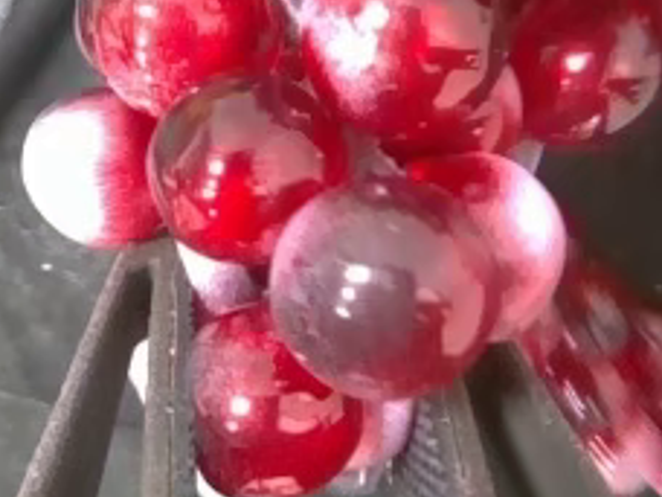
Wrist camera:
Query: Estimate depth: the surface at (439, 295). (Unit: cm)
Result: 8 cm
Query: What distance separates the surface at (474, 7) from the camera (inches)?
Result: 4 in
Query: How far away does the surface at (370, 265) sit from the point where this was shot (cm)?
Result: 8 cm
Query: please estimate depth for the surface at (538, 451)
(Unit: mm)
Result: 91 mm
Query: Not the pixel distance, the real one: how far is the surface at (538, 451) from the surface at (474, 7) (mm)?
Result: 43 mm
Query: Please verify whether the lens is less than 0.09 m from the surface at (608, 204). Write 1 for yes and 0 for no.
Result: 0
